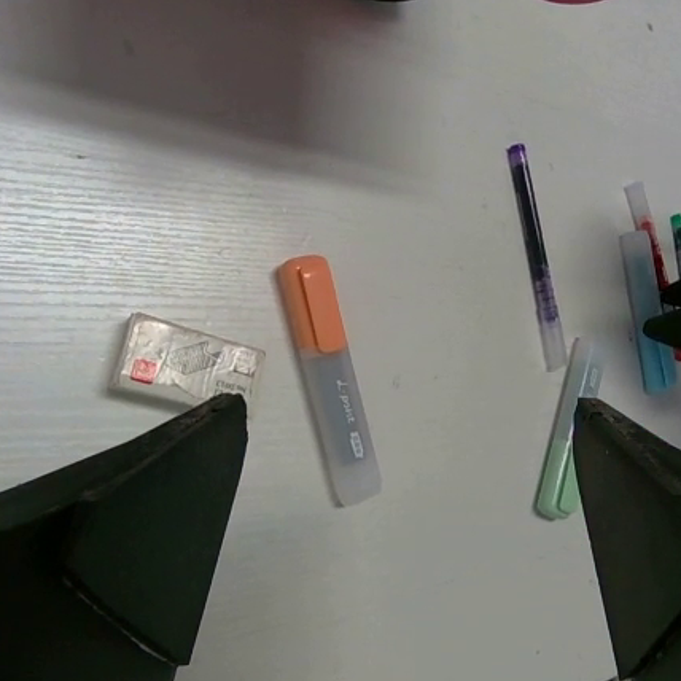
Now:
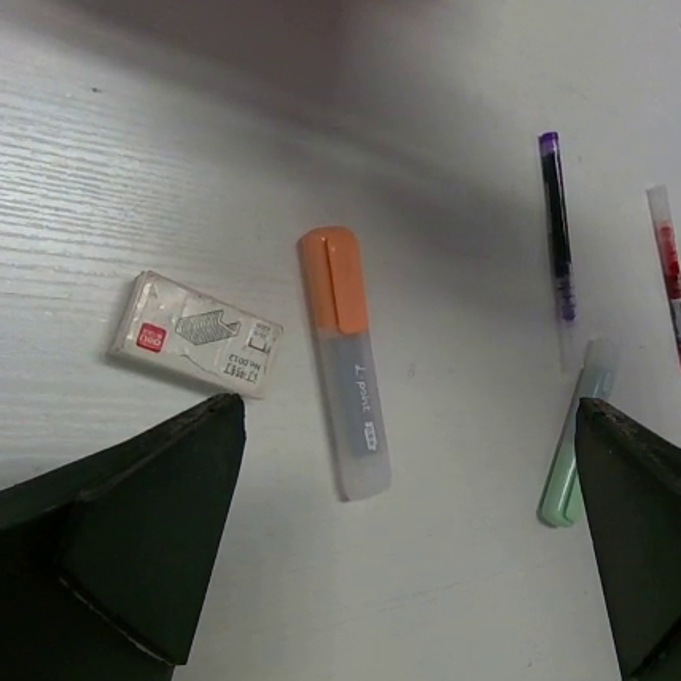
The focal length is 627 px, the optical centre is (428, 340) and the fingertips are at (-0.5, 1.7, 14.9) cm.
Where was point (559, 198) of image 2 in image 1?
[531, 205]
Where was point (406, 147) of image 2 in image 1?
[375, 176]
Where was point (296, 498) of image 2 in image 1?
[291, 507]
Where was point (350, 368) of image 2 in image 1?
[333, 383]
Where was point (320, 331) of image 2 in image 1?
[302, 352]
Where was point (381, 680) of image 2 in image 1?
[387, 673]
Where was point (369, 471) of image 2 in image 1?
[359, 478]
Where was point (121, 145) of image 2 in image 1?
[107, 203]
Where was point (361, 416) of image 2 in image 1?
[347, 427]
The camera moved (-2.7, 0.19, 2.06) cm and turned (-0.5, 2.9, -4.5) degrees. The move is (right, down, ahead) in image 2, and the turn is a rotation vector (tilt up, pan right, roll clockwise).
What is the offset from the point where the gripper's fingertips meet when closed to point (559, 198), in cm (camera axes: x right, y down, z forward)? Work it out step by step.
Same point in image 1: (531, 205)
Lens distortion: small
Corrected for the turn = (531, 205) rotated by (0.5, -2.9, 4.5) degrees = (509, 208)
Disparity in x = 509 - 559 = -50 px
Pixels from centre = 509 - 428 = 81 px
Depth = (focal length × move right - pixels from centre × move ahead) / disparity = (627 × (-2.7) - 81 × 2.06) / (-50) = (-1692.9 - 166.86) / (-50) = -1859.76 / (-50) = 37.2 cm
Right of the camera = (x - centre x) × depth / focal length = (559 - 428) × 37.2 / 627 = 7.8 cm
Down from the camera = (y - centre y) × depth / focal length = (198 - 340) × 37.2 / 627 = -8.4 cm
From the fingertips = (right, down, depth) - fingertips = (7.8, -8.4, 37.2) - (-0.5, 1.7, 14.9) = (8.3, -10.1, 22.3) cm
If I closed now, would that point be between the fingertips? no
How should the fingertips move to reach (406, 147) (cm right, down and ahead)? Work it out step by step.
Same point in image 1: (375, 176)
Lens distortion: small
Corrected for the turn = (375, 176) rotated by (0.5, -2.9, 4.5) degrees = (356, 164)
Disparity in x = 356 - 406 = -50 px
Pixels from centre = 356 - 428 = -72 px
Depth = (focal length × move right - pixels from centre × move ahead) / disparity = (627 × (-2.7) - (-72) × 2.06) / (-50) = (-1692.9 - (-148.32)) / (-50) = -1544.58 / (-50) = 30.9 cm
Right of the camera = (x - centre x) × depth / focal length = (406 - 428) × 30.9 / 627 = -1.1 cm
Down from the camera = (y - centre y) × depth / focal length = (147 - 340) × 30.9 / 627 = -9.5 cm
From the fingertips = (right, down, depth) - fingertips = (-1.1, -9.5, 30.9) - (-0.5, 1.7, 14.9) = (-0.6, -11.2, 16.0) cm
If I closed now, would that point be between the fingertips? no
